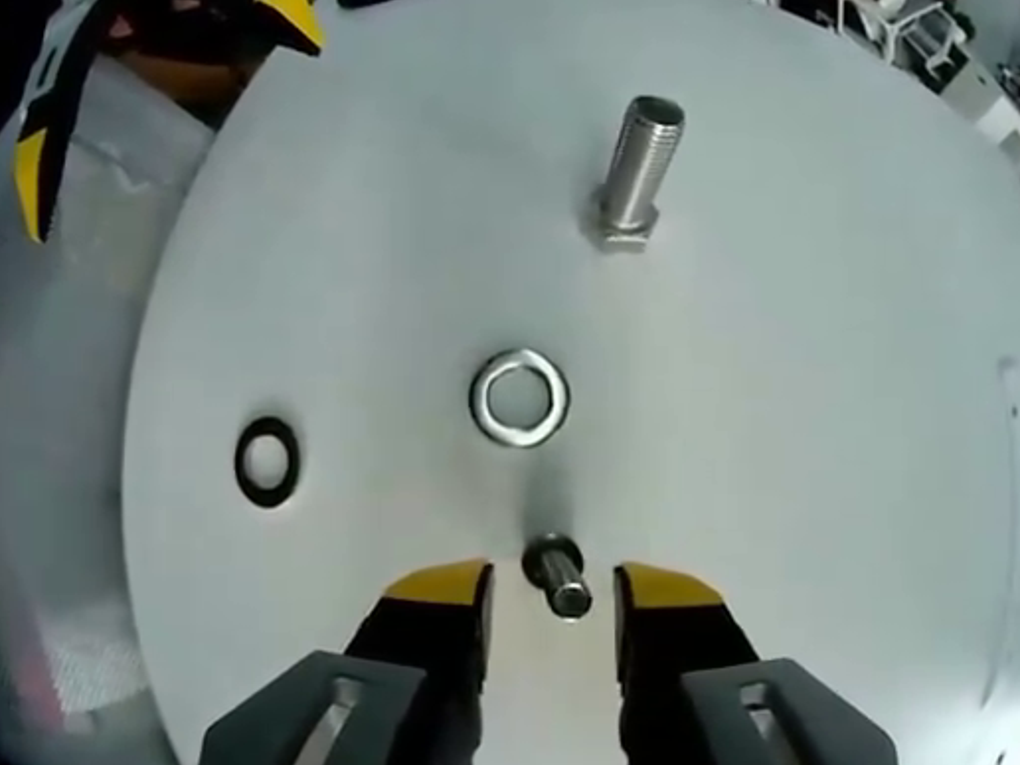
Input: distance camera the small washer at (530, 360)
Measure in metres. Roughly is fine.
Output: 0.15 m
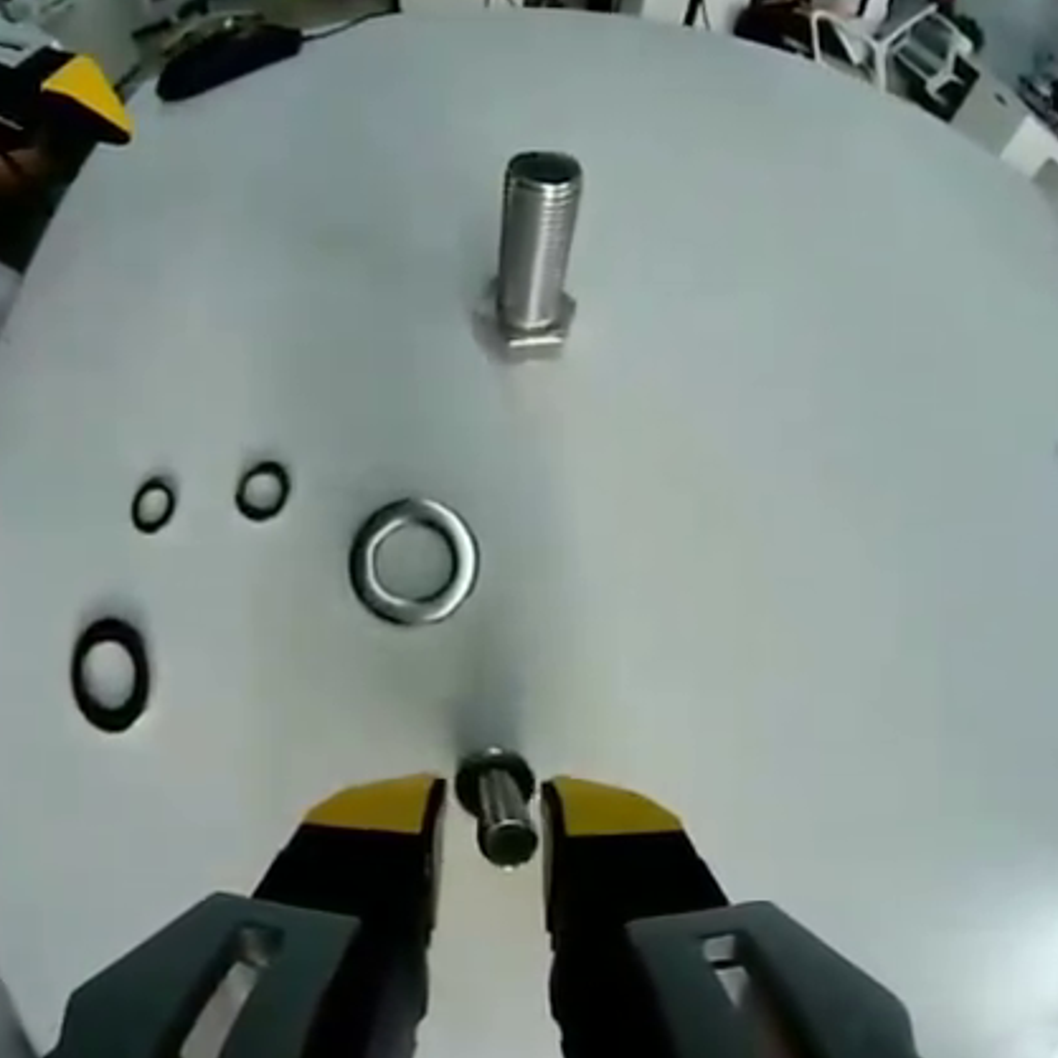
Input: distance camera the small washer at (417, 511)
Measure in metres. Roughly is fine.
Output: 0.15 m
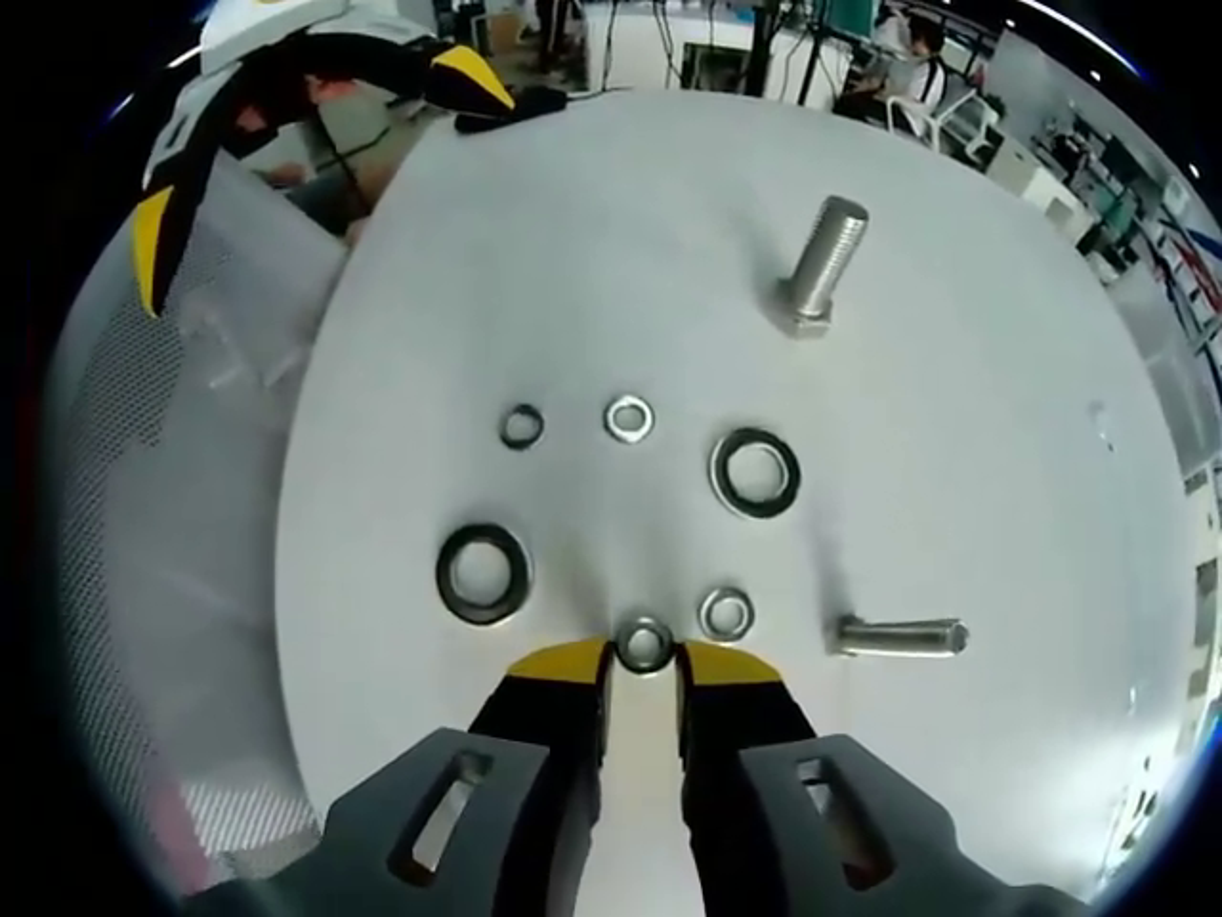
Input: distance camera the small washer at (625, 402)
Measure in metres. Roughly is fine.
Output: 0.15 m
